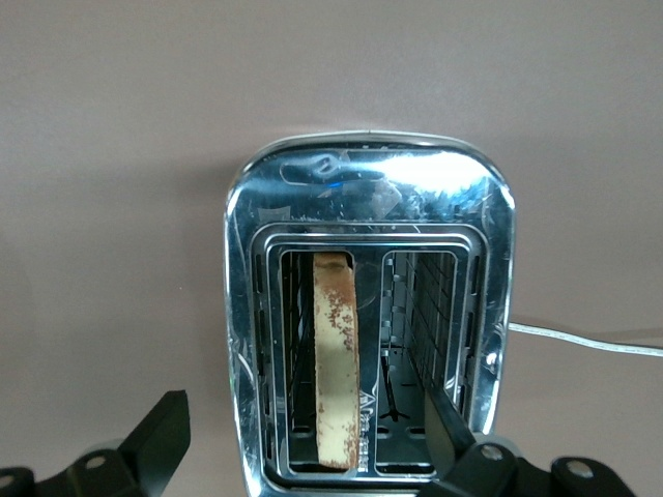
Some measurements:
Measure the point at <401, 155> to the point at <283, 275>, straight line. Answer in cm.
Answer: Around 8.6cm.
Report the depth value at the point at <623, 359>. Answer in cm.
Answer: It's roughly 41.3cm from the lens.
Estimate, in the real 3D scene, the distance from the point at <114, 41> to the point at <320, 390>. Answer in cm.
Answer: Around 34.1cm, point to point.
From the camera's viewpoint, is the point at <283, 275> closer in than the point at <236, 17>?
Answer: yes
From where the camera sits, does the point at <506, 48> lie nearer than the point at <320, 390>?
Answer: no
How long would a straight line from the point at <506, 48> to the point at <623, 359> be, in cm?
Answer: 33.4cm
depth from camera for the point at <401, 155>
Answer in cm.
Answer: Approximately 19.1cm.
